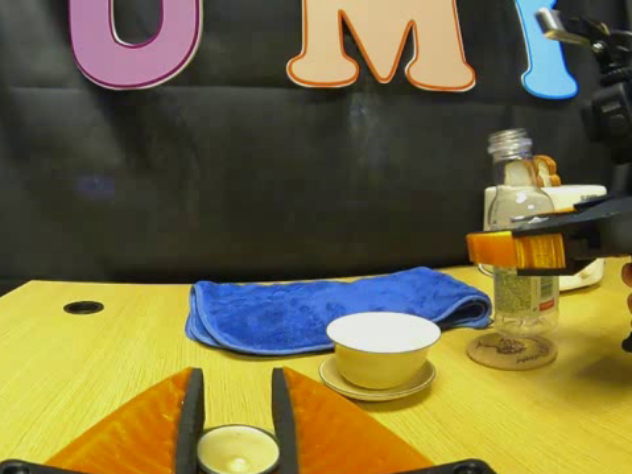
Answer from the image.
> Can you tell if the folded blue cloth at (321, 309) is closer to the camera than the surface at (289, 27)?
yep
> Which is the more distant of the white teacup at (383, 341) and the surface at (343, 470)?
The white teacup at (383, 341), it's more distant.
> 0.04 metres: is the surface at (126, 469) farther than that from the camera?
yep
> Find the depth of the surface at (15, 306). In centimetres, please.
Close to 43.4 centimetres.
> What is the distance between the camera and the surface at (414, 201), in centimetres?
Somewhere near 66.9 centimetres.
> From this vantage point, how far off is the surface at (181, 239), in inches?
23.8 inches.
